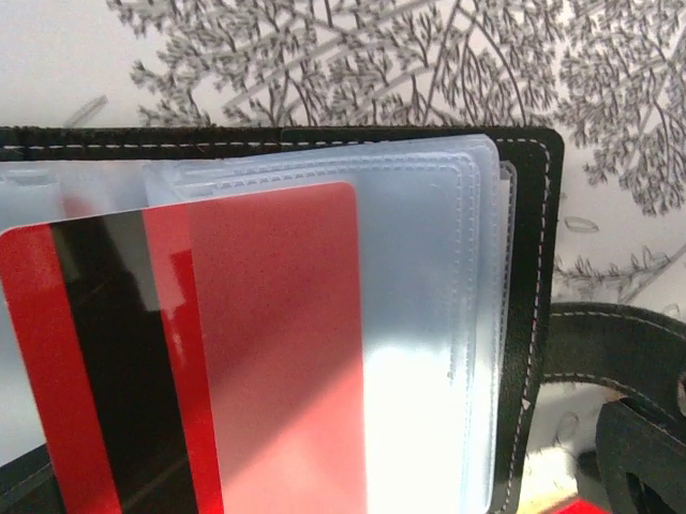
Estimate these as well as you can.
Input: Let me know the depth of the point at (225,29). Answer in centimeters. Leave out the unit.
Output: 8.2
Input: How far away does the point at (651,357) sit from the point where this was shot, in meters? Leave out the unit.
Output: 0.102
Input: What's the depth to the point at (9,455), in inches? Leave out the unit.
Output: 3.8
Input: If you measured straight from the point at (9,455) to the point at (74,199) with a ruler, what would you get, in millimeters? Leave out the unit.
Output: 55
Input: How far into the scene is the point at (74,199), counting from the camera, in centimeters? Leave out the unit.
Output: 8.3
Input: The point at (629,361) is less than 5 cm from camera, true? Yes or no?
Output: no
